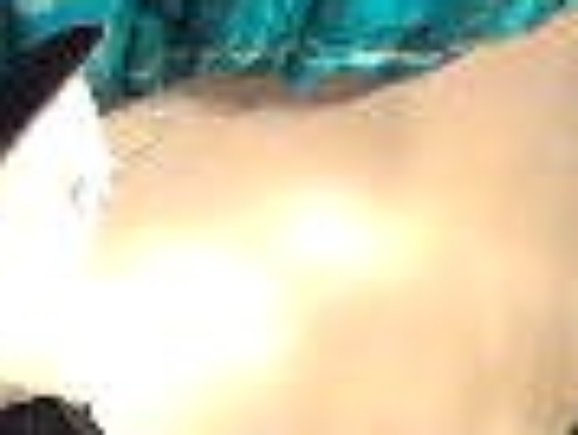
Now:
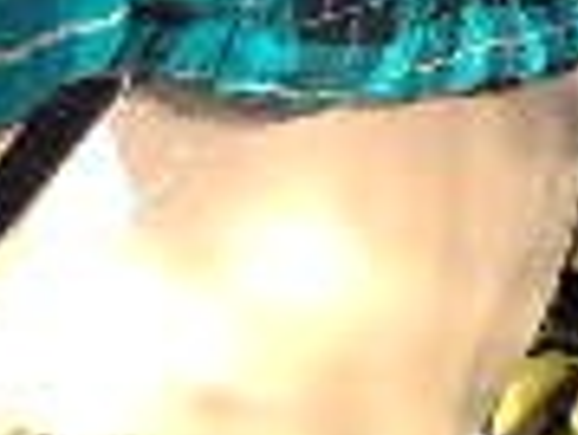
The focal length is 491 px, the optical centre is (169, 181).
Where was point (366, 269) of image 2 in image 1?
[492, 313]
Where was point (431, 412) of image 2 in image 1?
out of view
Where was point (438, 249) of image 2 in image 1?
[554, 273]
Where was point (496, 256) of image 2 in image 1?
out of view
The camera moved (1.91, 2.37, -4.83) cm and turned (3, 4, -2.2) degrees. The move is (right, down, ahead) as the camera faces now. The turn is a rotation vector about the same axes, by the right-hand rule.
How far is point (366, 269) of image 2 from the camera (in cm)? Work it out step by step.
Match in image 1: (492, 313)
Lens distortion: too large to triangulate
Depth ≈ 22.2 cm
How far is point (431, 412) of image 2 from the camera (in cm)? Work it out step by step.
Match in image 1: out of view, so can't triangulate
Depth ≈ 28.5 cm
